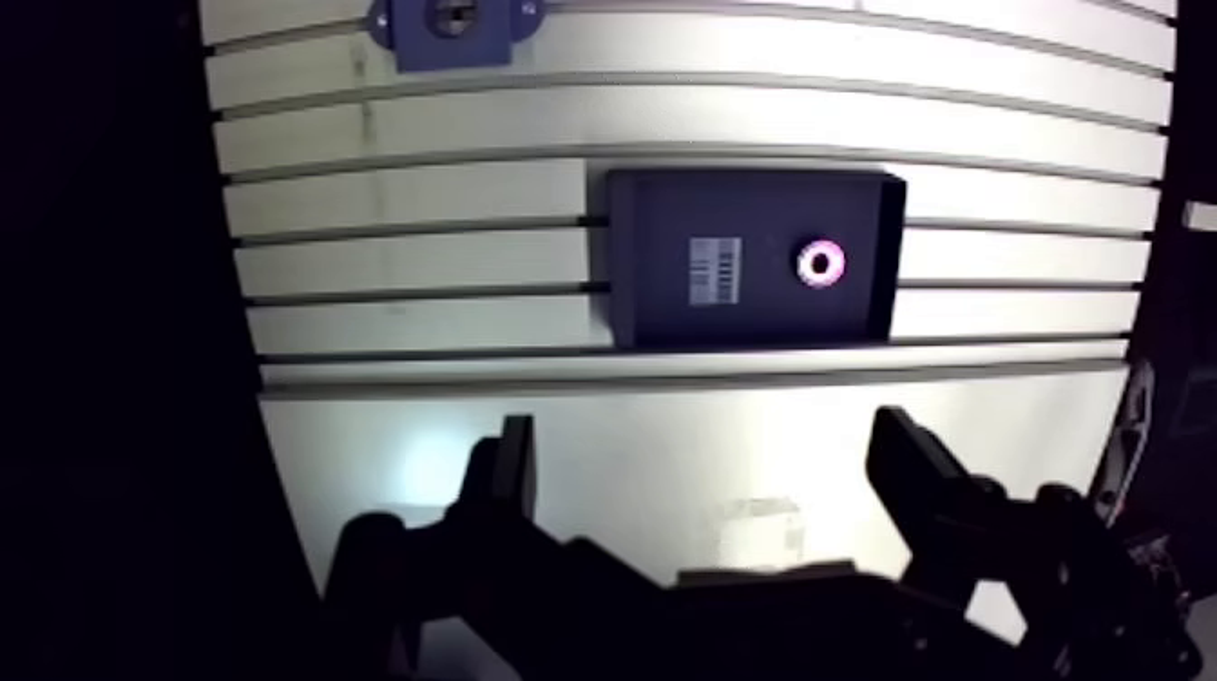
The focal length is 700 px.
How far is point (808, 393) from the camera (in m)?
0.533
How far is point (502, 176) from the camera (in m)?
0.468
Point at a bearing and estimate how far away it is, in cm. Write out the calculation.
Position in the image: (819, 263)
Edges: (820, 239), (820, 287)
Size in pixels = 287 - 239 = 48 px
Real size ~ 3.4 cm
Distance = focal length * real size / size in pixels = 700 * 3.4 / 48 = 49.6 cm
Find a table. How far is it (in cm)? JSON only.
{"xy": [419, 198], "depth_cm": 47.4}
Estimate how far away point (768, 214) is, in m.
0.473
